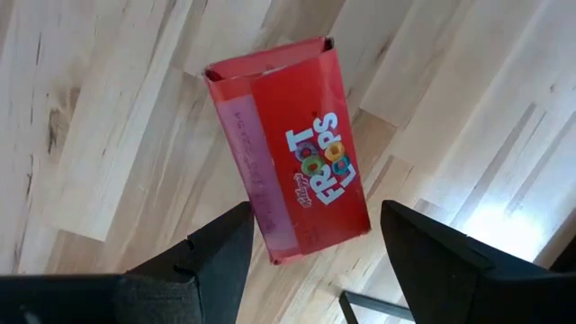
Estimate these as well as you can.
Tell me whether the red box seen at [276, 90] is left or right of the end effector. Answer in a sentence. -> The red box seen at [276, 90] lies to the gripper's left.
